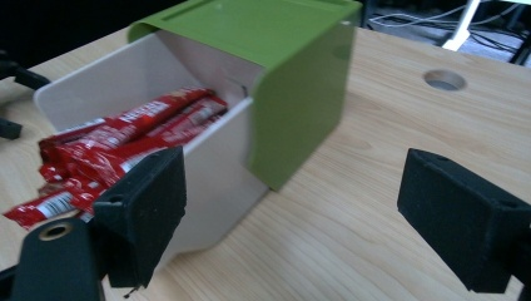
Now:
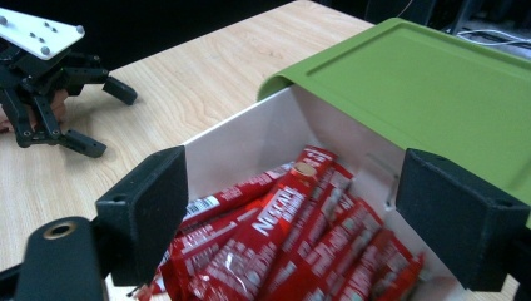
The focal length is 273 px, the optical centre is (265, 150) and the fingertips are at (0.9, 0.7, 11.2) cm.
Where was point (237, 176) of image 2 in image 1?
[123, 106]
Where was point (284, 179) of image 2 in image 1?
[155, 98]
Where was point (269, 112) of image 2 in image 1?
[142, 54]
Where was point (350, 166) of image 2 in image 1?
[221, 95]
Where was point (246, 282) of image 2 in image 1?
[106, 142]
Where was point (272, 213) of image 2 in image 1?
[137, 112]
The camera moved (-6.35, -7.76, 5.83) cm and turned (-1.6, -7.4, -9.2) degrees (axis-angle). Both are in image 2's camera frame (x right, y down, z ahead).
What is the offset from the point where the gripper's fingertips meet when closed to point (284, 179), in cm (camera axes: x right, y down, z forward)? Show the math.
Match in image 1: (155, 98)
Lens distortion: small
Without the rotation = (155, 98) rotated by (1.6, 7.4, 9.2) degrees = (203, 79)
Parallax in y = 79 - 179 = -100 px
Pixels from centre = 79 - 150 = -71 px
Depth = (focal length · move down - pixels from centre · move ahead) / parallax = (273 · (-7.76) - (-71) · 5.83) / (-100) = (-2118.48 - (-413.93)) / (-100) = -1704.55 / (-100) = 17.0 cm
Right of the camera = (x - centre x) · depth / focal length = (284 - 265) · 17.0 / 273 = 1.2 cm
Down from the camera = (y - centre y) · depth / focal length = (179 - 150) · 17.0 / 273 = 1.8 cm
From the fingertips = (right, down, depth) - fingertips = (1.2, 1.8, 17.0) - (0.9, 0.7, 11.2) = (0.3, 1.1, 5.8) cm
Would the fingertips close on that exact spot? no
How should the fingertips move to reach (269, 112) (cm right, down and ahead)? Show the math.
Match in image 1: (142, 54)
Lens distortion: small
Without the rotation = (142, 54) rotated by (1.6, 7.4, 9.2) degrees = (198, 35)
Parallax in y = 35 - 112 = -77 px
Pixels from centre = 35 - 150 = -115 px
Depth = (focal length · move down - pixels from centre · move ahead) / parallax = (273 · (-7.76) - (-115) · 5.83) / (-77) = (-2118.48 - (-670.45)) / (-77) = -1448.03 / (-77) = 18.8 cm
Right of the camera = (x - centre x) · depth / focal length = (269 - 265) · 18.8 / 273 = 0.3 cm
Down from the camera = (y - centre y) · depth / focal length = (112 - 150) · 18.8 / 273 = -2.6 cm
From the fingertips = (right, down, depth) - fingertips = (0.3, -2.6, 18.8) - (0.9, 0.7, 11.2) = (-0.6, -3.3, 7.6) cm
Would the fingertips close on that exact spot? no
